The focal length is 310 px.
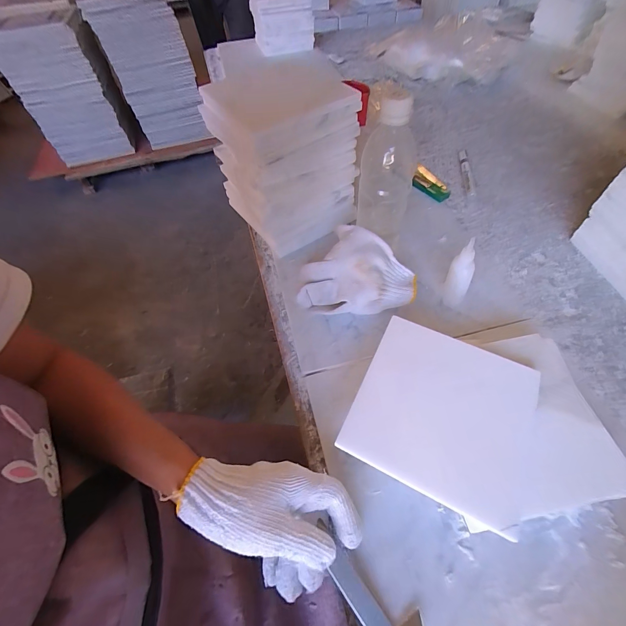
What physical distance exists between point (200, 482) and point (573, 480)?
305mm

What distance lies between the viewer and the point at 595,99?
0.698 metres

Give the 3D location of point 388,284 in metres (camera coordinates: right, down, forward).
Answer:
(0.094, -0.035, 0.387)

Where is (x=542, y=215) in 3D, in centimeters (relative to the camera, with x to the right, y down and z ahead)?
(38.0, -16.2, 52.1)

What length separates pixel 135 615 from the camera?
246 millimetres

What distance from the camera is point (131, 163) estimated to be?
1865mm

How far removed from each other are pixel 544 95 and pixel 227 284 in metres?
1.282

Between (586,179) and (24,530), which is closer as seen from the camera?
(24,530)

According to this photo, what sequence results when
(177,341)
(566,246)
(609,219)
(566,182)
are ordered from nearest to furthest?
(609,219) → (566,246) → (566,182) → (177,341)

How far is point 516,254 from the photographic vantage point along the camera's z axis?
476 mm

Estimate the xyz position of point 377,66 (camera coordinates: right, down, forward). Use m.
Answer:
(0.188, -0.716, 0.913)

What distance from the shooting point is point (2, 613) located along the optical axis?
16.0 centimetres

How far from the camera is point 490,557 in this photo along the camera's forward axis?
0.269 m

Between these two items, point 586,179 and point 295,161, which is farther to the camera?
point 586,179

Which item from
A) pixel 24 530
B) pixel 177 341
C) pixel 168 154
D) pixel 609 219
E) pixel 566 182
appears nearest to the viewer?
pixel 24 530

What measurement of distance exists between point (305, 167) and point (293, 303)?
0.178m

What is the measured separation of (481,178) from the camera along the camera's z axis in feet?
1.891

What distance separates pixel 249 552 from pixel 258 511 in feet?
0.090

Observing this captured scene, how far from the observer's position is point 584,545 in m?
0.271

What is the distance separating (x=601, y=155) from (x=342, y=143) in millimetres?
565

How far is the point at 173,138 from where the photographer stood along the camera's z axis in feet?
6.409

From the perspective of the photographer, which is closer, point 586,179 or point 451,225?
point 451,225

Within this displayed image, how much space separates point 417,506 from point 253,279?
1295 millimetres
